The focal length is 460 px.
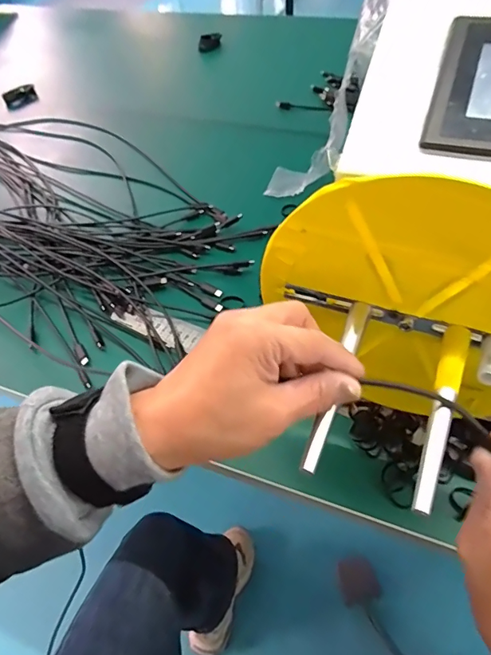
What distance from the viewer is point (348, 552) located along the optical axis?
1033 mm

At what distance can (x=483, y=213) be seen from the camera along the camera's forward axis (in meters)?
0.23

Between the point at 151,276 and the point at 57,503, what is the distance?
375 millimetres

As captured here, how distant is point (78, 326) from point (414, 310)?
40.3cm

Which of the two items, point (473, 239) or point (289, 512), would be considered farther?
point (289, 512)

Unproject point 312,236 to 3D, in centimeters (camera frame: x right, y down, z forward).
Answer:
(4.0, -5.4, 27.1)

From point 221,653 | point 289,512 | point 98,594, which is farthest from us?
point 289,512

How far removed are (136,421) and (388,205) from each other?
0.555 ft

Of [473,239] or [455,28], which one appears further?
[455,28]

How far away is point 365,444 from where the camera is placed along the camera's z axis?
0.40 metres

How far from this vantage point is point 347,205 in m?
0.25

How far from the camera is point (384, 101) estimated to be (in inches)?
11.45

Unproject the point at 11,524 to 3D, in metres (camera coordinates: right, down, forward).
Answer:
(-0.117, 0.099, 0.231)

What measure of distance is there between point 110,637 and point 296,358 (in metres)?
0.45

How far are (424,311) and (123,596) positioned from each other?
0.49 metres

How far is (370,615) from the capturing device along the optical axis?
0.93 metres

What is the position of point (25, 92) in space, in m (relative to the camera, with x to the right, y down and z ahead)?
(-0.493, -0.527, 1.033)

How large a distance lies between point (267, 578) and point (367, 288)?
0.95 meters

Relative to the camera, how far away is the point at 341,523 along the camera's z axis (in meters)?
1.07

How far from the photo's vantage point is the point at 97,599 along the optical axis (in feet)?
1.78

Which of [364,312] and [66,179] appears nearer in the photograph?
[364,312]

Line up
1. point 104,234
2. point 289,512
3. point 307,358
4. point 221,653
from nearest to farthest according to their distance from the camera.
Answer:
point 307,358 → point 104,234 → point 221,653 → point 289,512

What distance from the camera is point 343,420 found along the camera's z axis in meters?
0.42
